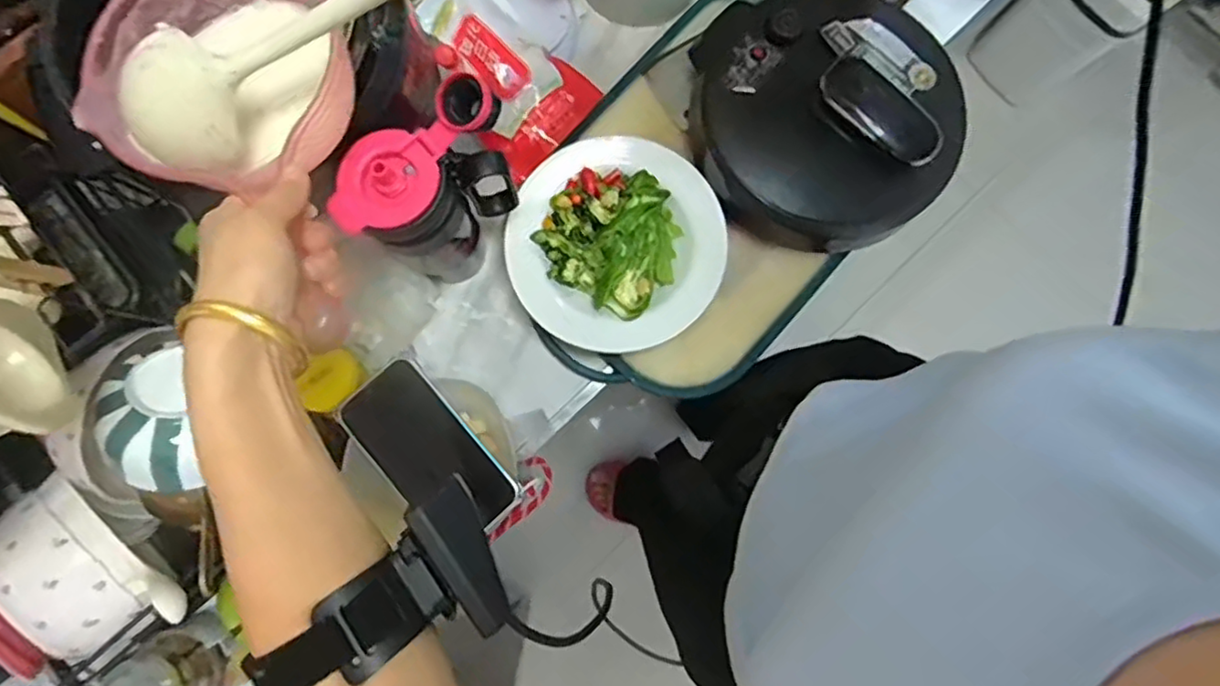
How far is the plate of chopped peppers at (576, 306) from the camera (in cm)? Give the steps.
Endpoints: (503, 245), (728, 245)
Real size ≈ 22.4 cm
Size in the image = 728 - 503 = 225 px
Focal length ≈ 660 px
Depth = focal length × real size / size in the image = 660 × 22.4 / 225 = 65.7 cm
